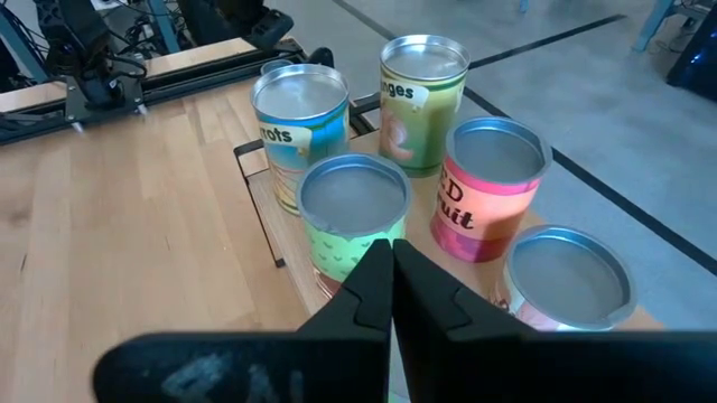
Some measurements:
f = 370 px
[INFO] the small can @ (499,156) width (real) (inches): 2
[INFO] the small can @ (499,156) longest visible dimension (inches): 4
